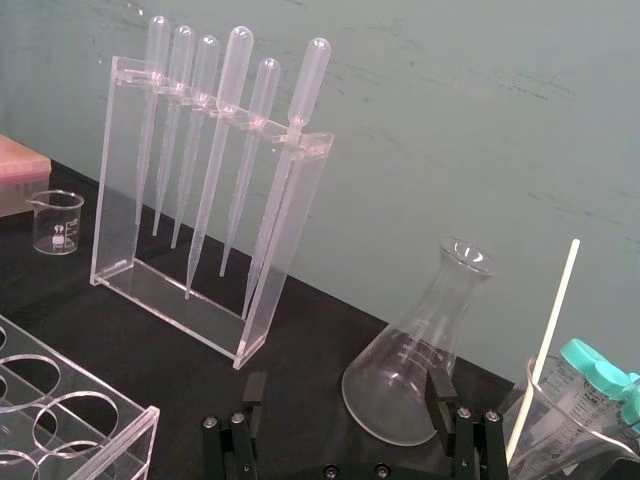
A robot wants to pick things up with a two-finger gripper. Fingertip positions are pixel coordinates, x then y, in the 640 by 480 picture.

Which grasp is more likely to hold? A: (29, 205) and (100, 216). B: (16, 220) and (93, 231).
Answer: B

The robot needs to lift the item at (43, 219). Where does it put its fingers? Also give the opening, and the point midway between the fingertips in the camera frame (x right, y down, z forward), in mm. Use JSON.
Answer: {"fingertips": [[28, 215], [87, 234]], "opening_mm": 57, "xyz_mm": [-247, -20, 363]}

